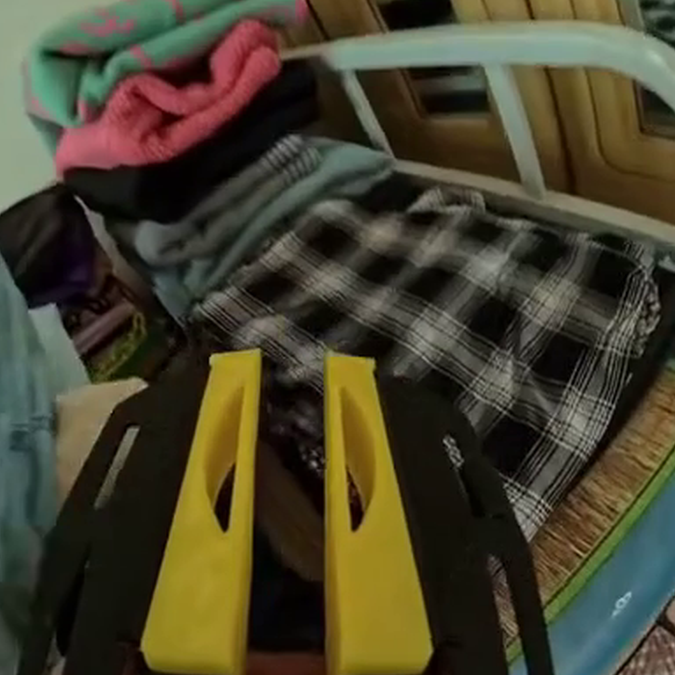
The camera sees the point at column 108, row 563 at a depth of 2.6 in.
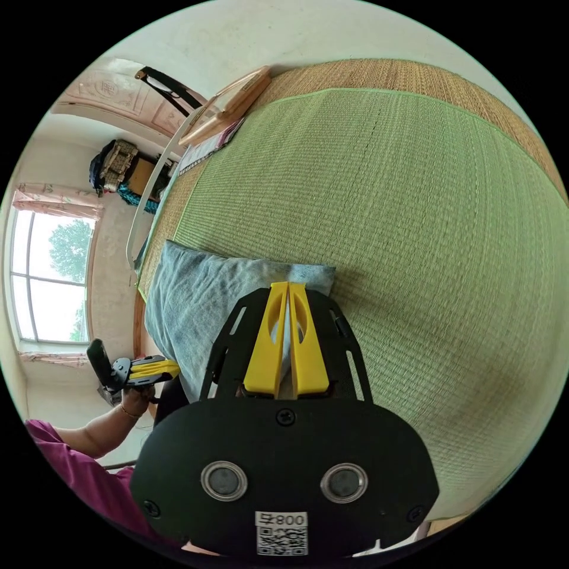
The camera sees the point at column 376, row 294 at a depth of 6.8 in.
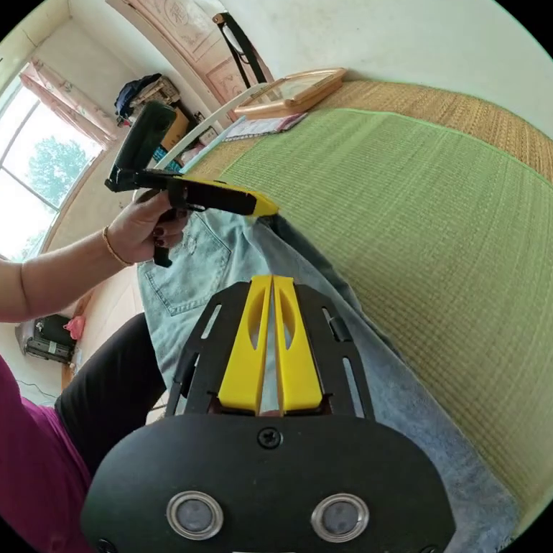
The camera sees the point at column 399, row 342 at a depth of 8.1 in.
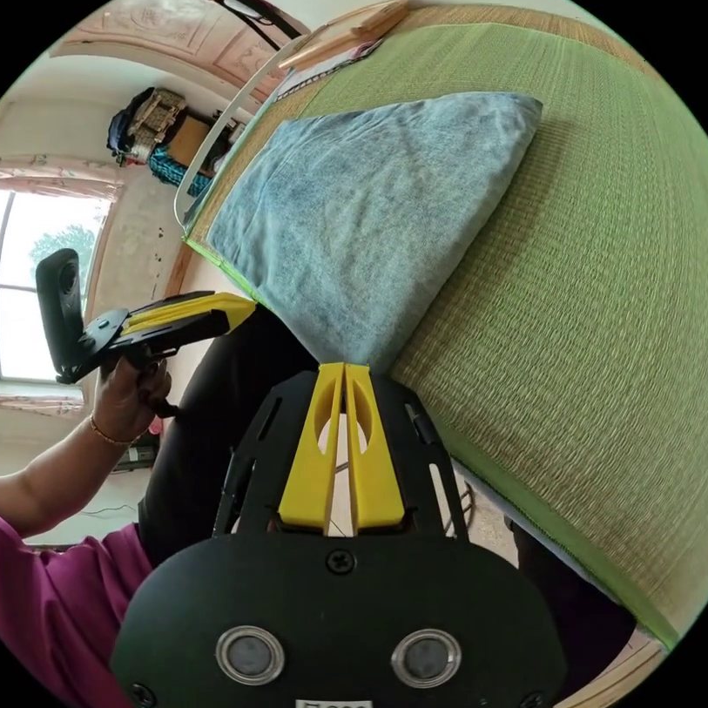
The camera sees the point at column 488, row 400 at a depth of 6.3 in.
